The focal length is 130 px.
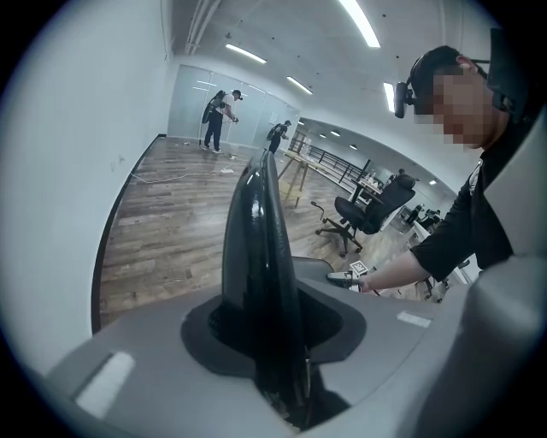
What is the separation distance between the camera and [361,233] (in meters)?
1.980

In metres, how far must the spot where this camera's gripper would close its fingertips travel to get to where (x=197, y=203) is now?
1.405

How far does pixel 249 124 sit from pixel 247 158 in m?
2.228

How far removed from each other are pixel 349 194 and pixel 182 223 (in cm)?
472.0

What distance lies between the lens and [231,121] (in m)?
3.914

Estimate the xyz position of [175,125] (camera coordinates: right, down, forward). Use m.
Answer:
(-3.019, -2.823, 2.960)

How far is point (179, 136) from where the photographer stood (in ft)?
10.695

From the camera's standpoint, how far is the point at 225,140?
4257 millimetres

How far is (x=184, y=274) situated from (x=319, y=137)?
251.17 inches

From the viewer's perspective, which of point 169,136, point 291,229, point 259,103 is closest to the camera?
point 291,229

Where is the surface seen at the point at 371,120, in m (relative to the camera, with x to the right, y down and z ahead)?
(3.266, -3.178, 3.068)

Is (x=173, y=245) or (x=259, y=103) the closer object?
(x=173, y=245)

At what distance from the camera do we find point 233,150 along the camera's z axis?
10.131 feet

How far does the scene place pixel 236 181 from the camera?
1941 millimetres

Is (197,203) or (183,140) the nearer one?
(197,203)

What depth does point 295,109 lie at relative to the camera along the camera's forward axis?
4.710 m

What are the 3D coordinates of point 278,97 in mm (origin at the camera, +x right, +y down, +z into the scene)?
(216, -4672, 4063)

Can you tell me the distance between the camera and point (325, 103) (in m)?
3.891

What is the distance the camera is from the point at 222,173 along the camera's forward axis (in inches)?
79.88

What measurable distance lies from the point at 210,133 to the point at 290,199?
261.2cm

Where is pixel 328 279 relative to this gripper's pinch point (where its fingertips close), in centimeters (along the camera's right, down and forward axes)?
(23.0, 21.7, 38.5)

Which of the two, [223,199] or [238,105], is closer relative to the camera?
[223,199]

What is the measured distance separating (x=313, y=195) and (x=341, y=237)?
1234 mm

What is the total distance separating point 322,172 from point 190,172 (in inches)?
199.05

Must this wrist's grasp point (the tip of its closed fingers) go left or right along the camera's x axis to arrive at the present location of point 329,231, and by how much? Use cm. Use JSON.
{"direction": "right", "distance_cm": 69.2}

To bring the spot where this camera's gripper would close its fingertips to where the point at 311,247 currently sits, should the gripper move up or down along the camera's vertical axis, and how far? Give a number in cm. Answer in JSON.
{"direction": "down", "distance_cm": 28.2}

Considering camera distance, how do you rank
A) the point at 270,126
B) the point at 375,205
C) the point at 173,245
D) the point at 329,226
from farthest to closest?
1. the point at 270,126
2. the point at 329,226
3. the point at 375,205
4. the point at 173,245
